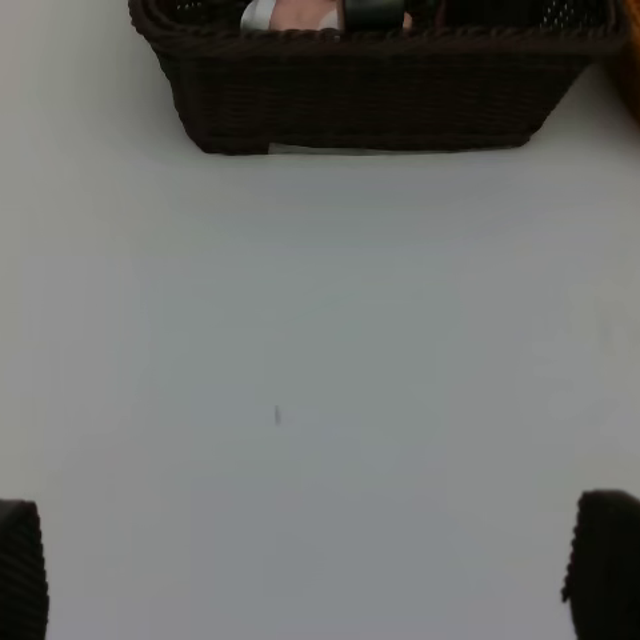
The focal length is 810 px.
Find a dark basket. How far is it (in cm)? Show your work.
Location: (370, 100)
Endpoints: (167, 78), (576, 78)
Size in pixels = 576 - 167 = 409 px
Actual size: about 25.1 cm
Depth = focal length * actual size / size in pixels = 810 * 25.1 / 409 = 49.7 cm
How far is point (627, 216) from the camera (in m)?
0.548
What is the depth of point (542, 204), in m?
0.550
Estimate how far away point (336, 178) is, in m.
0.552
